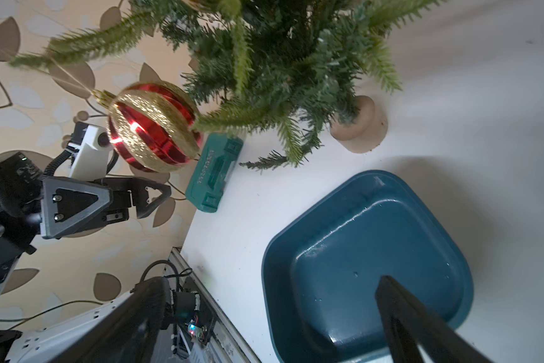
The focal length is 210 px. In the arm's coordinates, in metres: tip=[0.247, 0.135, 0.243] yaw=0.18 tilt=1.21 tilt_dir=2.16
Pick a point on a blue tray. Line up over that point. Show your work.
Blue tray: pixel (369, 233)
Where the gripper would land: (423, 307)
Error right in the picture ≈ -0.038 m
Error up in the picture ≈ 0.085 m
Picture right, in the arm's axes = (cos(yaw), sin(yaw)) = (cos(0.18), sin(0.18)) = (0.984, 0.179)
Picture up, in the arm's axes = (-sin(yaw), cos(yaw)) = (-0.179, 0.984)
Move = error right * picture right + error up * picture up = -0.038 * (0.984, 0.179) + 0.085 * (-0.179, 0.984) = (-0.053, 0.077) m
Target = tip + move = (0.247, 0.135) + (-0.053, 0.077) = (0.194, 0.212) m
Length of the move = sqrt((-0.053)^2 + 0.077^2) = 0.093 m
Lined up already (within 0.02 m)? 0.093 >= 0.02, so no
